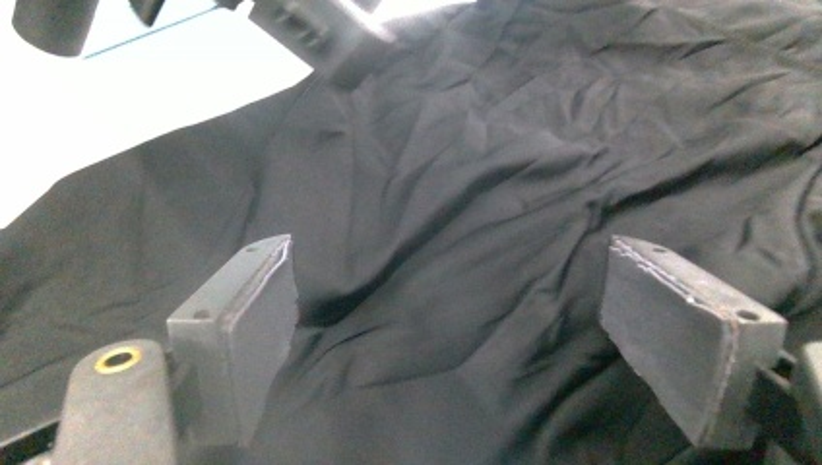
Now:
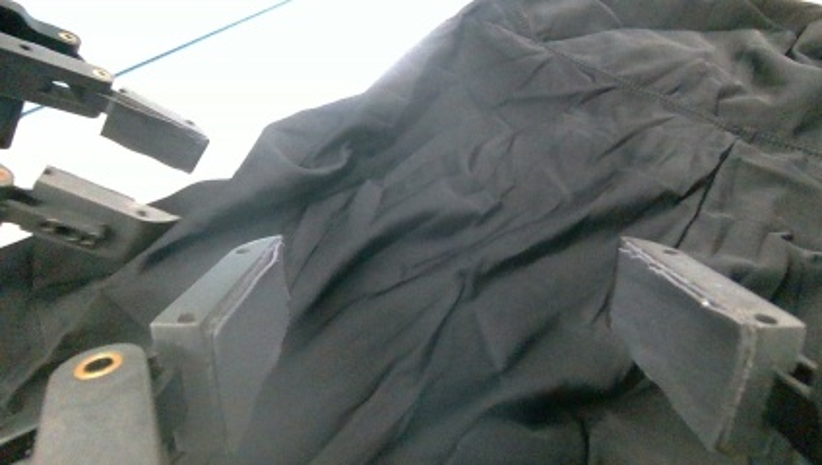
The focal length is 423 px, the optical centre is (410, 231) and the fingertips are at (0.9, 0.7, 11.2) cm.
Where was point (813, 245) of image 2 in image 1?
out of view
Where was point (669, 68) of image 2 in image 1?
[784, 24]
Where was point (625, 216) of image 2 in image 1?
[748, 162]
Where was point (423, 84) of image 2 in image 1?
[517, 24]
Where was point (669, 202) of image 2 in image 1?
[794, 152]
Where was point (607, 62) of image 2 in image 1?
[716, 16]
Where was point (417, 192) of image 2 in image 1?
[520, 132]
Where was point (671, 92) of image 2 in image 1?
[787, 47]
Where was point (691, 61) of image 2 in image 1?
[806, 18]
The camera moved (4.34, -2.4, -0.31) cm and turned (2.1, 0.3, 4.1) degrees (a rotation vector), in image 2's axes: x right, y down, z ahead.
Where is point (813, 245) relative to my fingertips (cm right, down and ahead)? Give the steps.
Same point in image 1: out of view, so can't triangulate
Depth by eye ≈ 16.5 cm
Right of the camera ≈ 15.9 cm
Down from the camera ≈ 0.5 cm
From the fingertips = (right, down, depth) - fingertips = (15.9, 0.5, 16.5) - (0.9, 0.7, 11.2) = (15.0, -0.2, 5.3) cm
Between the fingers? no
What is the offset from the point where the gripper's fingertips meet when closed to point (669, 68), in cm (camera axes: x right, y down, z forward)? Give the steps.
Same point in image 1: (784, 24)
Lens distortion: small
Without the rotation = (784, 24) rotated by (-2.1, -0.3, -4.1) degrees = (759, 18)
Disparity in x = 759 - 669 = 90 px
Pixels from centre = 759 - 410 = 349 px
Depth = (focal length · move right - pixels from centre · move ahead) / disparity = (423 · 4.34 - 349 · (-0.31)) / 90 = (1835.82 - (-108.19)) / 90 = 1944.01 / 90 = 21.6 cm
Right of the camera ≈ 13.4 cm
Down from the camera ≈ -8.5 cm
From the fingertips = (right, down, depth) - fingertips = (13.4, -8.5, 21.6) - (0.9, 0.7, 11.2) = (12.5, -9.2, 10.4) cm
Between the fingers? no
